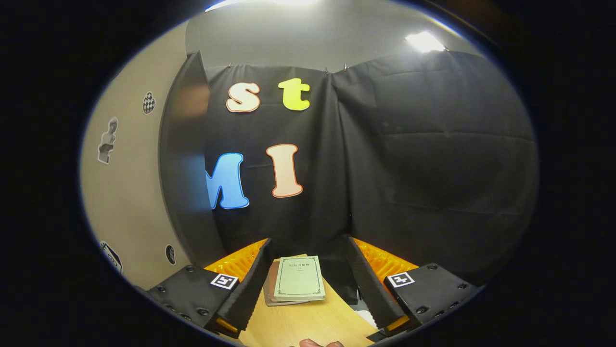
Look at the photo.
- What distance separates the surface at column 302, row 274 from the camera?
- It's roughly 46.3 centimeters from the lens.
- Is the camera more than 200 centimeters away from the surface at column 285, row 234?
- No
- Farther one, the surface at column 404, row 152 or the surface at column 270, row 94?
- The surface at column 270, row 94 is deeper.
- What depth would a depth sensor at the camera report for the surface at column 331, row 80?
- Roughly 84.0 centimeters from the viewpoint.
